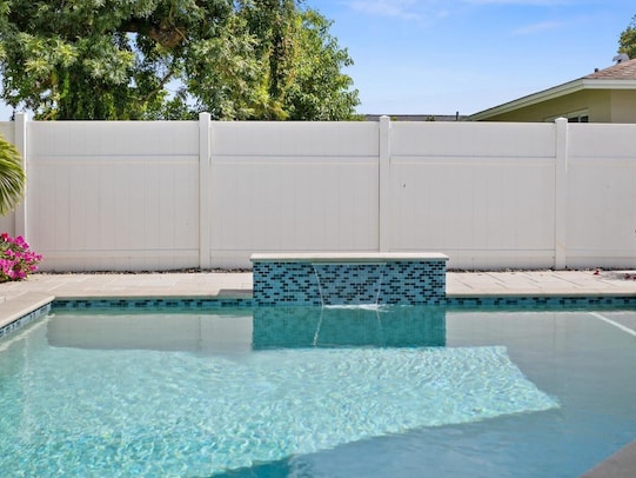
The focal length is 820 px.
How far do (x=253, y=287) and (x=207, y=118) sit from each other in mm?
2652

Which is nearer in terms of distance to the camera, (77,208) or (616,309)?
(616,309)

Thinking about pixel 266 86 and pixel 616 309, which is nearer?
pixel 616 309

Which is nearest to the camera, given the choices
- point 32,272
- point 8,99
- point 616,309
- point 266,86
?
point 616,309

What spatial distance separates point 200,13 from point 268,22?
1363mm

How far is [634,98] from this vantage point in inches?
484

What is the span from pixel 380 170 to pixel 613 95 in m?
4.42

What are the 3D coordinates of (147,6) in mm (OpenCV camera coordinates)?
(-2537, -3457, 12276)

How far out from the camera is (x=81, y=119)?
12.6 metres

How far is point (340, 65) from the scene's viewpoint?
78.8 ft

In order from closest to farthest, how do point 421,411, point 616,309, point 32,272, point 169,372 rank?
1. point 421,411
2. point 169,372
3. point 616,309
4. point 32,272

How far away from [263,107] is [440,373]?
11797 millimetres

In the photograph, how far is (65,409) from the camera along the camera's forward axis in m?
4.82

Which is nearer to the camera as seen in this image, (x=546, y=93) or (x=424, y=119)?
(x=546, y=93)

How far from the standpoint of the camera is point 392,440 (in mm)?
4171

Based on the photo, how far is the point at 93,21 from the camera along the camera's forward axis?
12365 mm

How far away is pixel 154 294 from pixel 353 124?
3.37 m

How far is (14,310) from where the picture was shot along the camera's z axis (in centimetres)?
728

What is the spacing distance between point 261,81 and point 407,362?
32.5ft

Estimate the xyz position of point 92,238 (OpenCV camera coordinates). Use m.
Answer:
(-2.78, -0.01, 10.15)

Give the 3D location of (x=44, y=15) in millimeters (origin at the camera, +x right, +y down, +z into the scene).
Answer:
(-4090, -3327, 12337)

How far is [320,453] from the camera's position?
3.99 m

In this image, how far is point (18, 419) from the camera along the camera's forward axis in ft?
15.2
